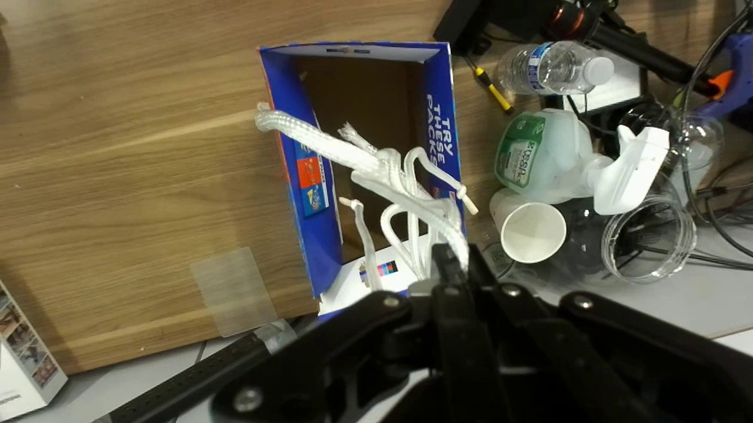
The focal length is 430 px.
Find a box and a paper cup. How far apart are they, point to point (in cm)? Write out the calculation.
Box: pixel (32, 376), depth ≈ 61.2 cm
Paper cup: pixel (529, 221), depth ≈ 59.4 cm
Offset in the image plane ≈ 73.2 cm
Depth offset = 61.2 - 59.4 = 1.8 cm
Straight-line distance = sqrt(offset in the image plane^2 + depth offset^2) = sqrt(73.2^2 + 1.8^2) = 73.2 cm
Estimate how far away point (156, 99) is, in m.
0.571
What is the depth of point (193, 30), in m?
0.552
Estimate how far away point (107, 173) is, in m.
0.591
